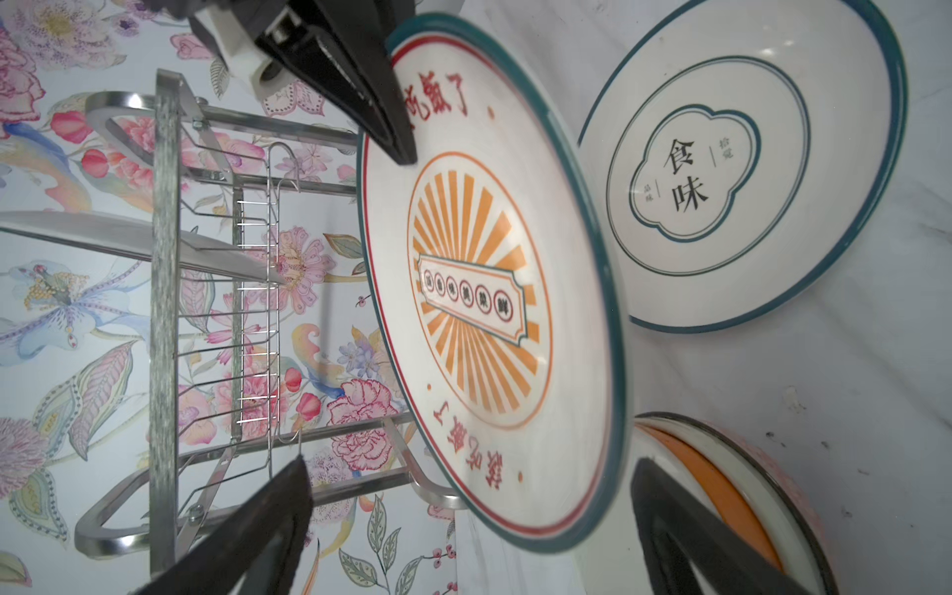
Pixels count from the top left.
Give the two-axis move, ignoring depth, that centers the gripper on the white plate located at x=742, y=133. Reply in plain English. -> Along its own axes, the gripper should go toward the white plate located at x=742, y=133 by 17.2 centimetres right and 7.5 centimetres up.
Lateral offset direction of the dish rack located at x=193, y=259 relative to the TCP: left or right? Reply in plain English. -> Relative to my fingers, the dish rack is on my left.
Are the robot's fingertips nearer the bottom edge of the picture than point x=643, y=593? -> No.
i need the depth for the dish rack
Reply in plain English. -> Along the camera's viewing axis, the dish rack is 23.8 centimetres out.
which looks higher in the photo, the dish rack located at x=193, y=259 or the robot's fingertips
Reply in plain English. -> The dish rack located at x=193, y=259 is higher in the photo.
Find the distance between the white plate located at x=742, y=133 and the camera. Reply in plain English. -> The white plate located at x=742, y=133 sits 20.8 centimetres from the camera.
